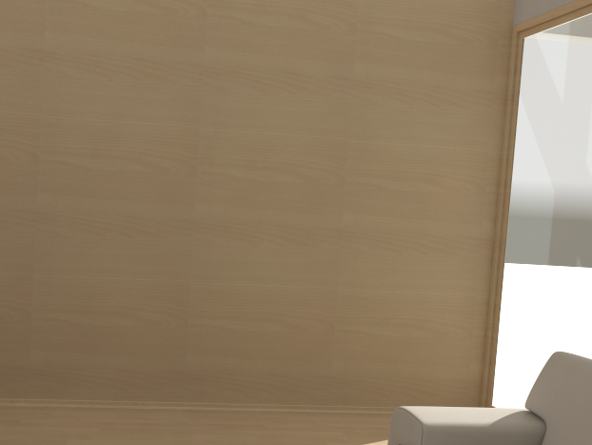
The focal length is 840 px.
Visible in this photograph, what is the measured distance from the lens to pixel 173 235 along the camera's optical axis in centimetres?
545

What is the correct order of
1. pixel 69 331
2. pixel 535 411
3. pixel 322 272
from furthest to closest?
pixel 322 272 → pixel 69 331 → pixel 535 411

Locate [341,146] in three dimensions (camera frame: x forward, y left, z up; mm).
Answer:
(5685, -298, 504)

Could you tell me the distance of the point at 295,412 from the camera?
5642 millimetres

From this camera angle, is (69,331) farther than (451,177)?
No

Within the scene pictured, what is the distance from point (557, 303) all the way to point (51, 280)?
313 cm

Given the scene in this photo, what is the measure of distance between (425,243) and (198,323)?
1650 millimetres

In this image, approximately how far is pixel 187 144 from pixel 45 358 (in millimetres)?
1654

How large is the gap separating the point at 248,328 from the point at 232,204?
83 centimetres

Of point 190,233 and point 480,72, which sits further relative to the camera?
point 480,72

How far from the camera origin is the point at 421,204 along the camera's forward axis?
583 cm

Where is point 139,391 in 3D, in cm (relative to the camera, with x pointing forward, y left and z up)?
(543, 103, -110)

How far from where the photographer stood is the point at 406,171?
5797mm

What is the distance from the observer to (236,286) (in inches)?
219

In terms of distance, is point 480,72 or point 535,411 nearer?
point 535,411

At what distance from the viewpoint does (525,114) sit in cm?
572

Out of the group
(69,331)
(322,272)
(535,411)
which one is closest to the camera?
(535,411)

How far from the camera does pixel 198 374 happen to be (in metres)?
5.52

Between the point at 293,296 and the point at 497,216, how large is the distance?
1.53 m

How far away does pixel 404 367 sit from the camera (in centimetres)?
584

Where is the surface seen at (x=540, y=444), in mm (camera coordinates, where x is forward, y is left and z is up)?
(3410, -979, -892)

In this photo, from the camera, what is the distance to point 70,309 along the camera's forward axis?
5.32 m

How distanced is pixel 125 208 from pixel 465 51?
2.52 metres
